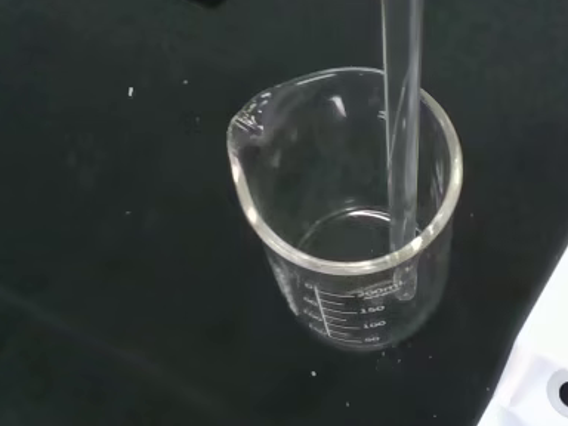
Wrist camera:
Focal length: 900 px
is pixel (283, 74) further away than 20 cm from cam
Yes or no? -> yes
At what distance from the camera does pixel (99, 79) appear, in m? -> About 0.407 m.
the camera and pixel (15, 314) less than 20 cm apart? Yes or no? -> no
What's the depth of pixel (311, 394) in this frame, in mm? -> The camera is 336 mm from pixel (311, 394).
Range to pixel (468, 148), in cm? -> I'd say 36.7 cm.
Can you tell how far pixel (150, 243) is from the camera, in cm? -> The depth is 37.1 cm.
